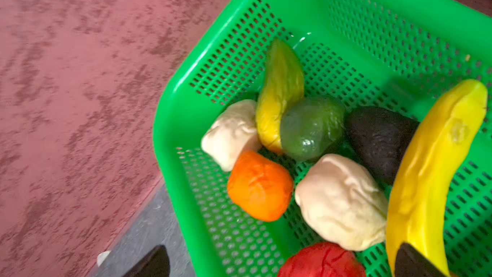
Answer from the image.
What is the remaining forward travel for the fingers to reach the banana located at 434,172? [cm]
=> 5.5
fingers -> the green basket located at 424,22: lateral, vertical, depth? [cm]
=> 10.4 to the right / 6.8 up / 11.8 forward
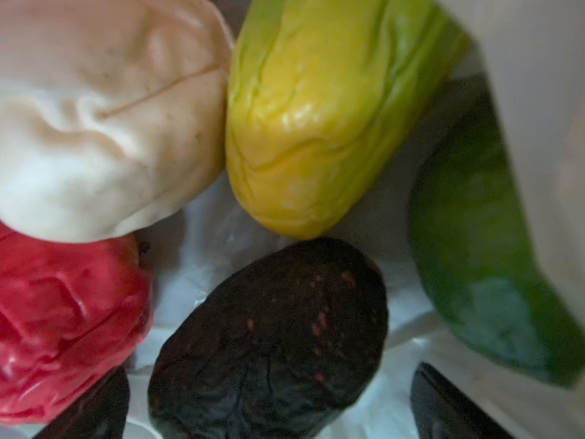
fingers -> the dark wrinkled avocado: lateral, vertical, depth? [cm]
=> 0.1 to the right / 2.2 up / 0.7 back
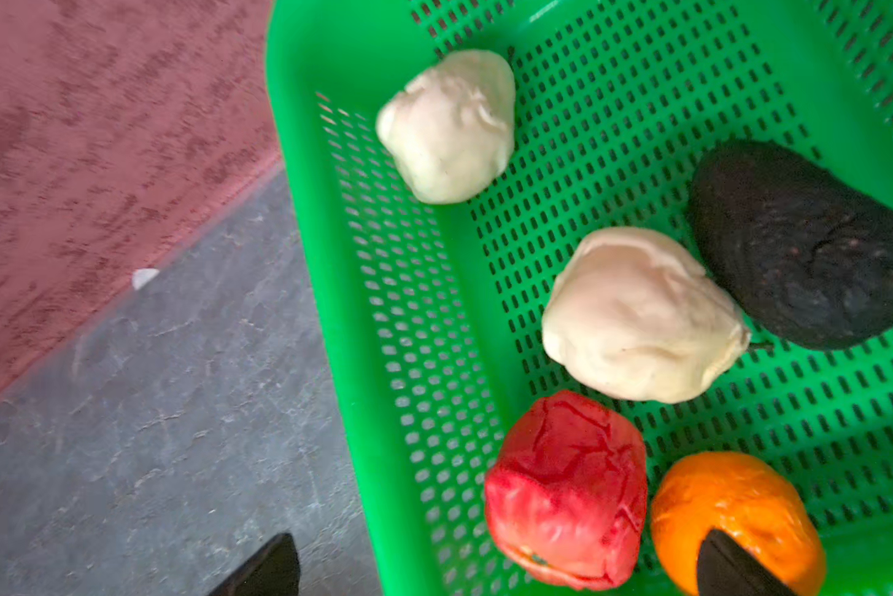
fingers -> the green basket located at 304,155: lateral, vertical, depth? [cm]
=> 8.4 to the left / 6.6 up / 14.3 forward
